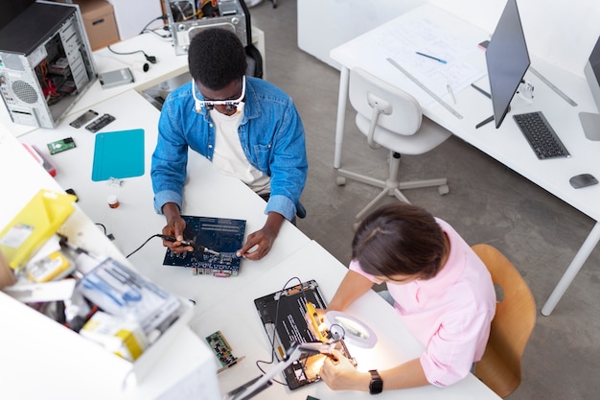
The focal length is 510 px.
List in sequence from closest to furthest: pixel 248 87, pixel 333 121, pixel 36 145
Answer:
pixel 248 87 → pixel 36 145 → pixel 333 121

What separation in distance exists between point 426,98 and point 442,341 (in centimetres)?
137

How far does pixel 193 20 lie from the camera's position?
2.41 metres

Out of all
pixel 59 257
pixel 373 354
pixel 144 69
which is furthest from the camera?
pixel 144 69

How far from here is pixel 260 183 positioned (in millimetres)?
2004

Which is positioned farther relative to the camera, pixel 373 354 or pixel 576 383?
pixel 576 383

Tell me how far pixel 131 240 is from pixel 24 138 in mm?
767

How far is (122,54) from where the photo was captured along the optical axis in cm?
250

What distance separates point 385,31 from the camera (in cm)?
275

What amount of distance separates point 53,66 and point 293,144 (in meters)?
1.12

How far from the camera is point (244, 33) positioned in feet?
8.11

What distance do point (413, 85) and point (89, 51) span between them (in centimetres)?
149

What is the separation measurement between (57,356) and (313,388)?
71cm

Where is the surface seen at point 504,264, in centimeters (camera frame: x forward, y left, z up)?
(149, -60, -19)

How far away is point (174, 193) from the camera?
5.76 feet

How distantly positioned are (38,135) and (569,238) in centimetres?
263

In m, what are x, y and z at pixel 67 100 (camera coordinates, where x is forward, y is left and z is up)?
(2.22, 1.01, 0.43)

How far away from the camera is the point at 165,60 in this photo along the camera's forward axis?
247 centimetres

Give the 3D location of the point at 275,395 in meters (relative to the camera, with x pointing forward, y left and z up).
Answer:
(1.34, 0.06, -0.51)

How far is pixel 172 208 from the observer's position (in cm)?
172

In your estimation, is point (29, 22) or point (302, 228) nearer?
point (29, 22)

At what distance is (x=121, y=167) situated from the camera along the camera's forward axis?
1938 mm
